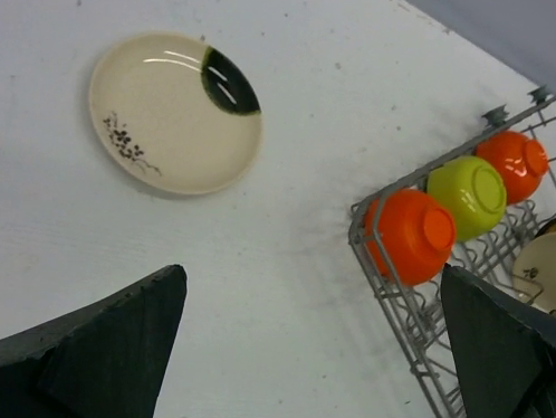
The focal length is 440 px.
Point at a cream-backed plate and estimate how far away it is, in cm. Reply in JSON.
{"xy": [175, 112], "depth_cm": 39.5}
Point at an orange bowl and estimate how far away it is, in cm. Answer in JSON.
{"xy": [518, 157], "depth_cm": 57.9}
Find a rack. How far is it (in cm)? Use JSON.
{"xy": [490, 252], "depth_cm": 59.7}
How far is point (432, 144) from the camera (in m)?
0.583
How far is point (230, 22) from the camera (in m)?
0.448
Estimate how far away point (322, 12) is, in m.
0.523
